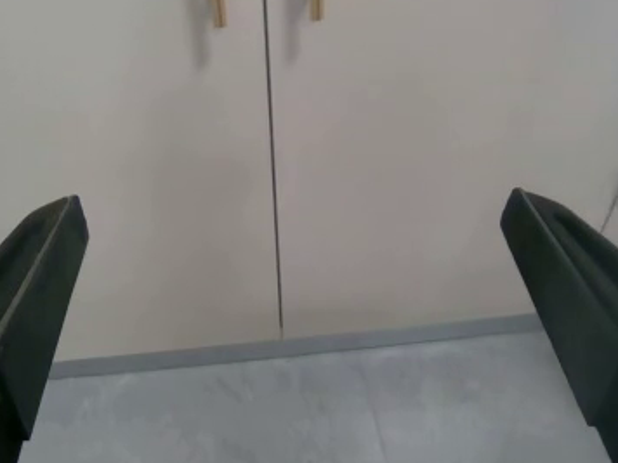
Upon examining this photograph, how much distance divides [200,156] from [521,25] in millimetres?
328

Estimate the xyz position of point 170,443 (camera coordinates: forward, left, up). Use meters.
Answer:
(0.820, 0.208, -0.316)

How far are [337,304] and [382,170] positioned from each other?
0.225 metres

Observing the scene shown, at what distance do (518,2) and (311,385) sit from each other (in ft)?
1.998

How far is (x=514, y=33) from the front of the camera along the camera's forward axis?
53.9 cm

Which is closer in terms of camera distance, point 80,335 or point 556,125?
point 556,125

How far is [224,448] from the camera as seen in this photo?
0.814 metres

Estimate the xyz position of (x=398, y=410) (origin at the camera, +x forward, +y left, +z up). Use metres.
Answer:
(0.857, -0.131, -0.267)

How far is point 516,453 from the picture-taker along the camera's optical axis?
2.666ft

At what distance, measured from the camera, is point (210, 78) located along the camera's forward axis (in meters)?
0.520

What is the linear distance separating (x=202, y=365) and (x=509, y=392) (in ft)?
1.577

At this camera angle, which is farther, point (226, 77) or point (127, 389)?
point (127, 389)

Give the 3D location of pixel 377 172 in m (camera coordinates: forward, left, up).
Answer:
(0.627, -0.072, 0.065)

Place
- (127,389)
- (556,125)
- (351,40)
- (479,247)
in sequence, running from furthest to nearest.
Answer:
(127,389) > (479,247) > (556,125) > (351,40)

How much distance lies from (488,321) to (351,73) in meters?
0.545

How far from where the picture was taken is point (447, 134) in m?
0.606

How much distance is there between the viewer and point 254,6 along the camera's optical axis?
18.96 inches

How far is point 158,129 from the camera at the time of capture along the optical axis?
0.547 m

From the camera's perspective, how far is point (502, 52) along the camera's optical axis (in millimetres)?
550

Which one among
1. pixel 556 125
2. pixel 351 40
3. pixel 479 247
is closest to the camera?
pixel 351 40

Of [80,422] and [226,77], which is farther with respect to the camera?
[80,422]

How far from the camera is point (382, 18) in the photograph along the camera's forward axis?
0.508 meters

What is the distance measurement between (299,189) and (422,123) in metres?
0.146
